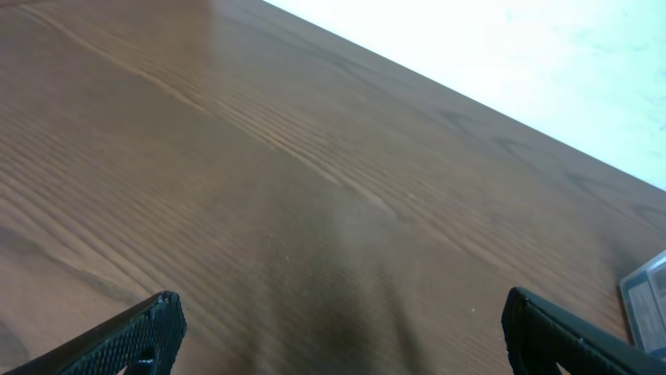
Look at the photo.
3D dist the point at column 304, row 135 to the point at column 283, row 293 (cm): 18.6
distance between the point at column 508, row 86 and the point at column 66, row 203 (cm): 58.7
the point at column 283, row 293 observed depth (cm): 24.2
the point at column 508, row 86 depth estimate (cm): 54.2
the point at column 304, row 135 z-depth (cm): 37.3
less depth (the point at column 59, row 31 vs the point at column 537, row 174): point at column 59, row 31
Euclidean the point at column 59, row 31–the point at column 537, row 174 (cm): 61.6
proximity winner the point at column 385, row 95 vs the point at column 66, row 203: point at column 66, row 203
